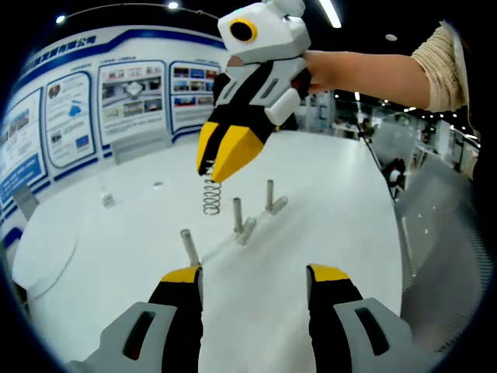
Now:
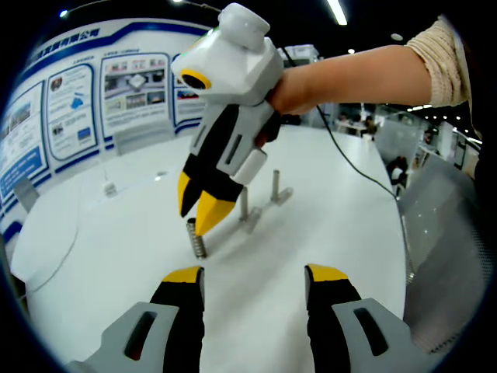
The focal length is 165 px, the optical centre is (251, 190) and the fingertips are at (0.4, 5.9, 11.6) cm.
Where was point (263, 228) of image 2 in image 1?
[257, 238]
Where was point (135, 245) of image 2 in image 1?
[133, 254]
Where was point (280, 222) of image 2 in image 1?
[275, 232]
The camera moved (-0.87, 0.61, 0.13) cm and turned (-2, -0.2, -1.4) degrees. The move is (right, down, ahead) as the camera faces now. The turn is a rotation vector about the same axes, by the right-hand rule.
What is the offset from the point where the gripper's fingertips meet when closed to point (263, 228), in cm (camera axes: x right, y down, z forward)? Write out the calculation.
Same point in image 1: (257, 238)
Lens distortion: small
Without the rotation = (257, 238) rotated by (2, 0.2, 1.4) degrees = (256, 232)
Parallax in x = 256 - 263 = -7 px, too small to triangulate
Depth by eye: about 24.3 cm
Right of the camera: about 1.9 cm
Down from the camera: about 5.7 cm
Offset = (right, down, depth) - fingertips = (1.9, 5.7, 24.3) - (0.4, 5.9, 11.6) = (1.5, -0.2, 12.7) cm
Between the fingers? no
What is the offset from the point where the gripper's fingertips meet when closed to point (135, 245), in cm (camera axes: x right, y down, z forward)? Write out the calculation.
Same point in image 1: (133, 254)
Lens distortion: too large to triangulate
Depth by eye: about 19.6 cm
Right of the camera: about -17.6 cm
Down from the camera: about 8.3 cm
Offset = (right, down, depth) - fingertips = (-17.6, 8.3, 19.6) - (0.4, 5.9, 11.6) = (-18.0, 2.4, 8.0) cm
Between the fingers? no
